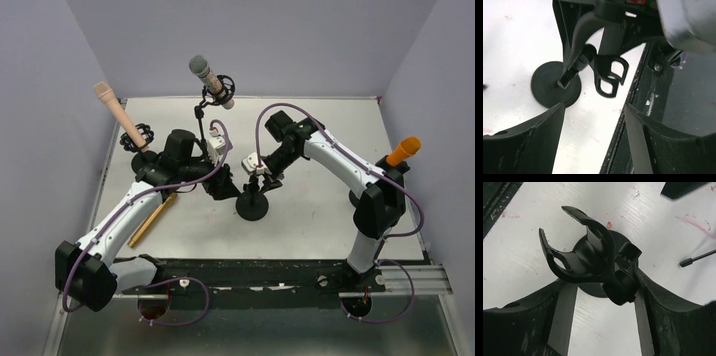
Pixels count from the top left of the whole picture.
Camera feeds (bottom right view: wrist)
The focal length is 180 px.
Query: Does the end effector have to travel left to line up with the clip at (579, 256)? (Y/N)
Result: Y.
